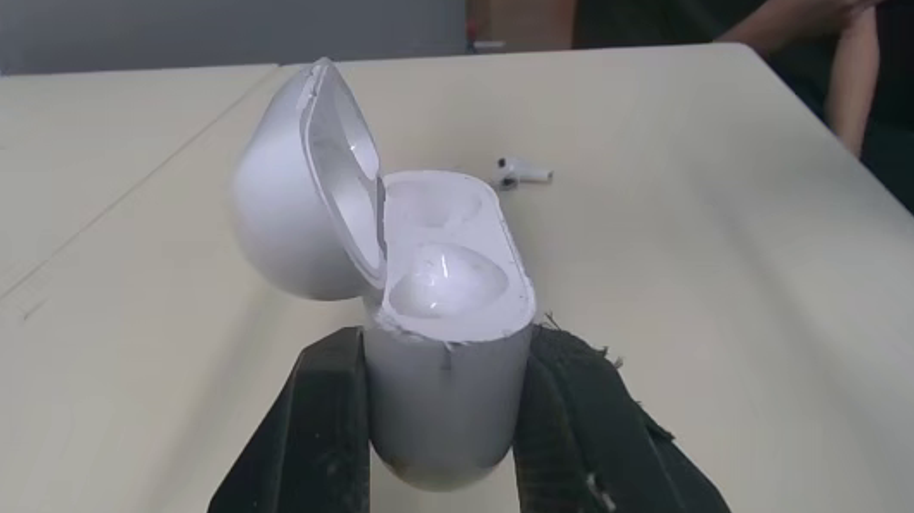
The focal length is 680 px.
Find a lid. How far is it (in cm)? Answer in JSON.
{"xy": [307, 183], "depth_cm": 7.7}
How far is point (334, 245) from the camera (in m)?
0.080
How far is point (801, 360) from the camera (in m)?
0.215
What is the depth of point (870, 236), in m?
0.271
